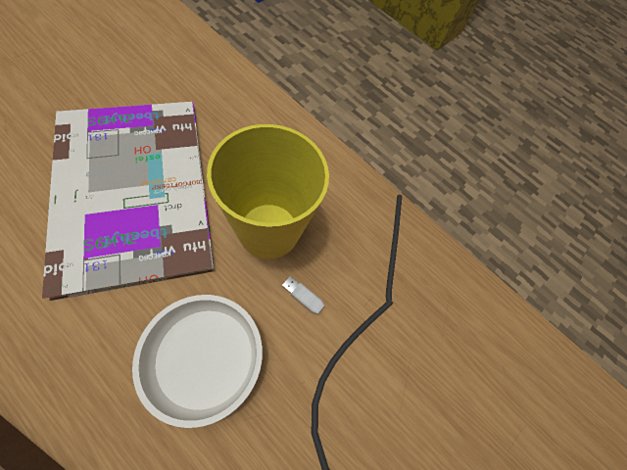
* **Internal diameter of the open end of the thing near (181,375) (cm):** 9.0 centimeters
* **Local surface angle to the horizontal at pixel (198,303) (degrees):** 78 degrees
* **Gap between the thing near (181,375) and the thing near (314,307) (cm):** 4.5 centimeters
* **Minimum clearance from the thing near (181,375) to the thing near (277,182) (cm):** 5.0 centimeters
